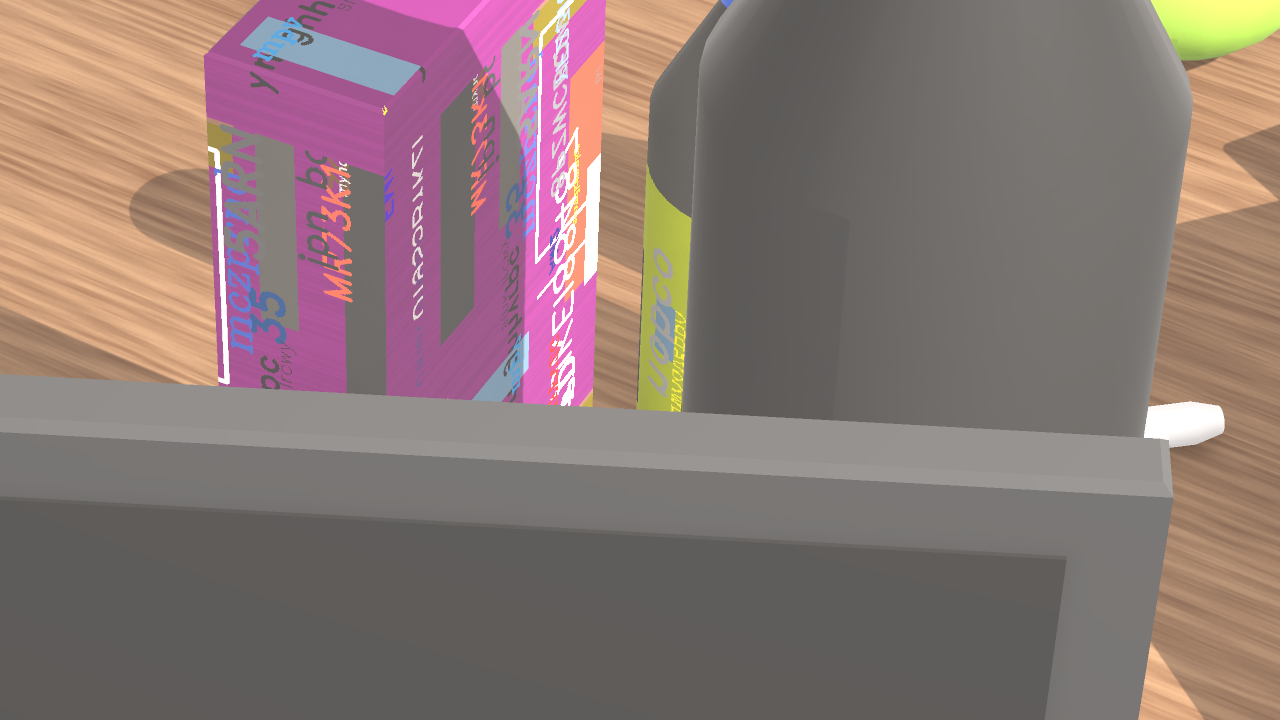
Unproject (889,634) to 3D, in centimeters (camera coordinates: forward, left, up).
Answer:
(38.2, -2.4, -2.6)

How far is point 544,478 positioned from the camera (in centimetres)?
37.2

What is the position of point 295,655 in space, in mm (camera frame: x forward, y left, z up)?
(387, 33, -28)

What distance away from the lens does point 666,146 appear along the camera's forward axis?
913 mm

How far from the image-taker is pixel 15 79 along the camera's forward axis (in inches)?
43.32

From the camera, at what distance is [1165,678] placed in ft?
3.075

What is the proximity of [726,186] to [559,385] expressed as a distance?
0.671 ft

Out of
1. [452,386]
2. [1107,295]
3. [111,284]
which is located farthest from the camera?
[111,284]

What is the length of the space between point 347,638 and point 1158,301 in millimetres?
366

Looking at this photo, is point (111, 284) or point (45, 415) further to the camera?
point (111, 284)

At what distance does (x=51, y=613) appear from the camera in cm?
38.5

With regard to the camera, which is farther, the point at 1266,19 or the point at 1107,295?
the point at 1266,19

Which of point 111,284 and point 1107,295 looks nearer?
point 1107,295

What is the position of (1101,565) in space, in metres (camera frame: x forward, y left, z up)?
(0.376, -0.043, -0.019)

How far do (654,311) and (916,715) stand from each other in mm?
560

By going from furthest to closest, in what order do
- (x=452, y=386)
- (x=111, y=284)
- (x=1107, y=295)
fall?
(x=111, y=284) > (x=452, y=386) > (x=1107, y=295)

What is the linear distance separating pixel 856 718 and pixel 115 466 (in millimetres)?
75

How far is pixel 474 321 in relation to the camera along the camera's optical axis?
0.847 m

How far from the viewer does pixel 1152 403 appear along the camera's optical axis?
1012 millimetres

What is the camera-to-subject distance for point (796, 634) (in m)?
0.383

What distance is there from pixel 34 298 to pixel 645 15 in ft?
0.669

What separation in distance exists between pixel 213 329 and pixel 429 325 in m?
0.208

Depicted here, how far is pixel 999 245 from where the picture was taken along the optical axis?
0.687 metres
